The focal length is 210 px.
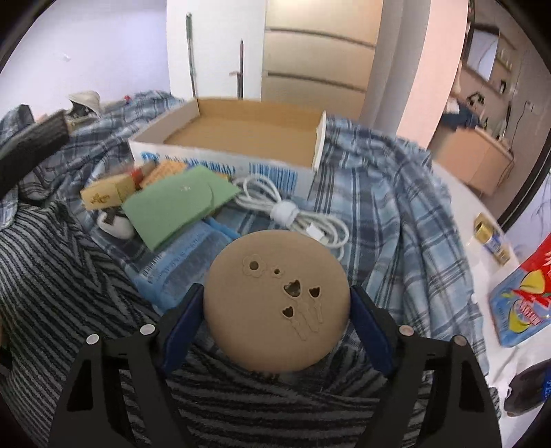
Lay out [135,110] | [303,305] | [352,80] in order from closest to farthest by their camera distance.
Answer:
[303,305] → [135,110] → [352,80]

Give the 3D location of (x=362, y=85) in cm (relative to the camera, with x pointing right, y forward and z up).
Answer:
(41.6, 77.4, 68.6)

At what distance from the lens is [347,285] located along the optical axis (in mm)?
107

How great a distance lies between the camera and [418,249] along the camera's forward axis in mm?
166

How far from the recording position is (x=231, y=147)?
10.93 inches

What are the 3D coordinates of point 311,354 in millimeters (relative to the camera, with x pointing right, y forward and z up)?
(18, 89, -61)

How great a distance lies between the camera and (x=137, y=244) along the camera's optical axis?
16.6 cm

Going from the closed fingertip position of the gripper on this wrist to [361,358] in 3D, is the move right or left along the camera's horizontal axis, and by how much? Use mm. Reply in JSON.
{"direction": "right", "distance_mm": 53}

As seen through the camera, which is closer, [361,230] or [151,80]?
[361,230]

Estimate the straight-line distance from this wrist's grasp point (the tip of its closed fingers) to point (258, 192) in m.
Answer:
0.100

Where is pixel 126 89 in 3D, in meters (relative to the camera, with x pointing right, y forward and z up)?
(-2.054, 1.897, 1.945)

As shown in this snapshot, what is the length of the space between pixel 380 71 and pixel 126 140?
1.570m

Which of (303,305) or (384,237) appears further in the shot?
(384,237)

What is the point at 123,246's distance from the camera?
0.155 meters

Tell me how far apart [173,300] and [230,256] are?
0.158 ft

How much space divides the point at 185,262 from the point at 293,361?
0.090 m

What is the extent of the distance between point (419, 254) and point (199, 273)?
0.186 metres

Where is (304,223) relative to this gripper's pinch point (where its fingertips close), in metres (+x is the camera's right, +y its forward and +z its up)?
(0.025, 0.055, 0.042)

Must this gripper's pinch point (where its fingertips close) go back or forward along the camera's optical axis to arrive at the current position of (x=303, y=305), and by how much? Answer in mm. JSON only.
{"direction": "back", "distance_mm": 30}

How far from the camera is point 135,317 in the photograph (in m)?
0.104

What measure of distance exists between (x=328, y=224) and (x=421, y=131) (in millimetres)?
1220

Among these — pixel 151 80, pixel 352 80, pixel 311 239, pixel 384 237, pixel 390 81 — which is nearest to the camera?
pixel 311 239

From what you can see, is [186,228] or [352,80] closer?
[186,228]

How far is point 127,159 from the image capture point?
25.4cm

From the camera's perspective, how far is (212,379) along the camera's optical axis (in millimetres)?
92

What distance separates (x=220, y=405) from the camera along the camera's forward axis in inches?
3.16

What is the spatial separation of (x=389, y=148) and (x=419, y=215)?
12.1 centimetres
